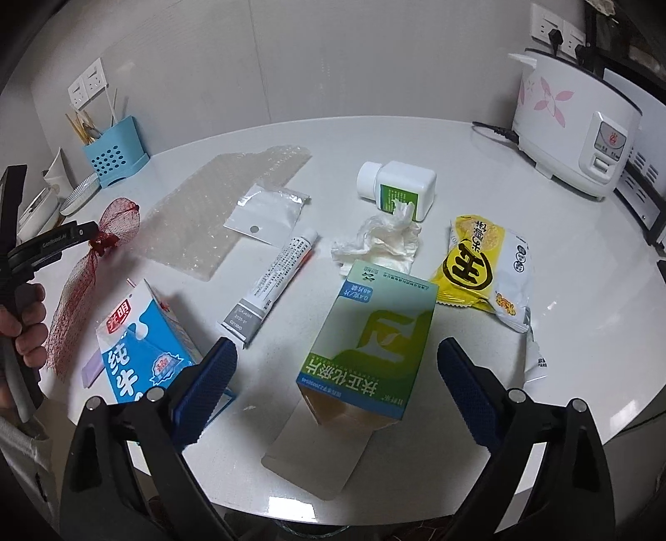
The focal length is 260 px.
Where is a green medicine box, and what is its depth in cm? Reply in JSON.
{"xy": [369, 337], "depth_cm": 11.2}
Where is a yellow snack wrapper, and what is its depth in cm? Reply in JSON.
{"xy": [487, 266], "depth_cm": 16.8}
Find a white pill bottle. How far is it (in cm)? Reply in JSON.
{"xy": [400, 187], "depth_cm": 20.7}
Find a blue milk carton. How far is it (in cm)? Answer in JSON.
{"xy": [142, 346], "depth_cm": 12.1}
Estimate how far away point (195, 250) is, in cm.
22.5
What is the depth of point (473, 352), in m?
0.148
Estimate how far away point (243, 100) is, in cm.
38.9
